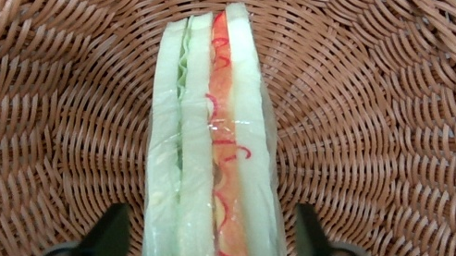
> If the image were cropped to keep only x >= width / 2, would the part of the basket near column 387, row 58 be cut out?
no
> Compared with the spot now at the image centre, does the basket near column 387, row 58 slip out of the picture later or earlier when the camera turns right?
later
